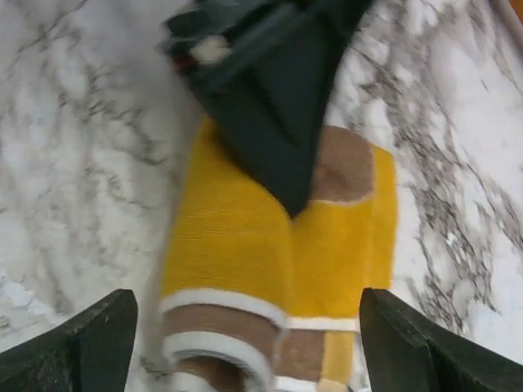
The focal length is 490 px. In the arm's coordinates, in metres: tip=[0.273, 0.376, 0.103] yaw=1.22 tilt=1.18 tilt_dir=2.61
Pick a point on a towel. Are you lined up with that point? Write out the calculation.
Towel: pixel (266, 275)
Spot straight below the gripper: (212, 312)
Offset right in the image ≈ 0.022 m
Offset up in the image ≈ 0.016 m
Image right, in the arm's axes = (cos(yaw), sin(yaw)) = (cos(1.22), sin(1.22)) = (0.344, 0.939)
Image up, in the arm's axes = (-sin(yaw), cos(yaw)) = (-0.939, 0.344)
Move = offset right × image right + offset up × image up = 0.022 × (0.344, 0.939) + 0.016 × (-0.939, 0.344) = (-0.007, 0.026) m
Target = tip + move = (0.273, 0.376) + (-0.007, 0.026) = (0.266, 0.402) m
Distance to move = √((-0.007)² + 0.026²) = 0.027 m
Lined up (within 0.02 m)? 0.027 ≥ 0.02, so no
